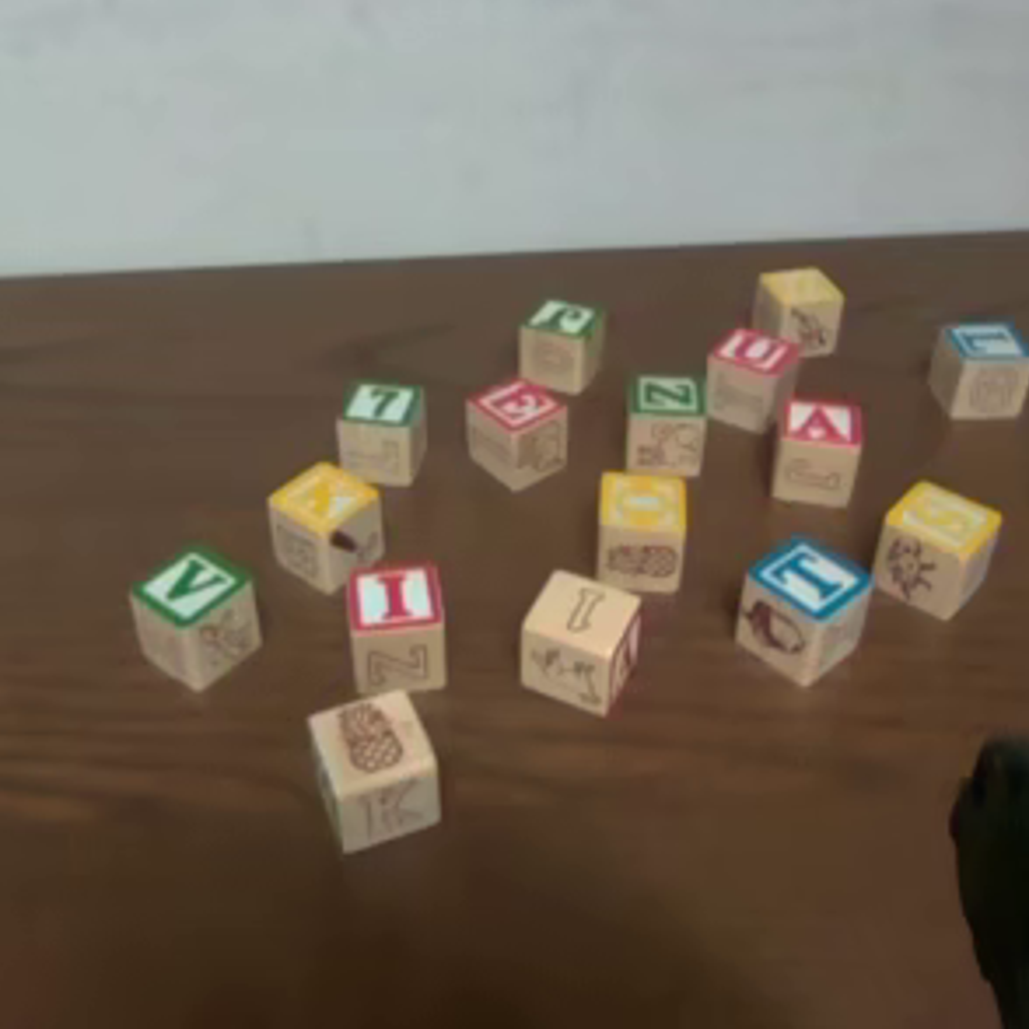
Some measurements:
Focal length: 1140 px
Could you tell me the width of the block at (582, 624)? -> 3.8 centimetres
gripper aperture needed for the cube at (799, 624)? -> 3.9 centimetres
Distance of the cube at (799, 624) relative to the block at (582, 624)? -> 6.9 centimetres
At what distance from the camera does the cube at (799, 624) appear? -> 35.9 centimetres
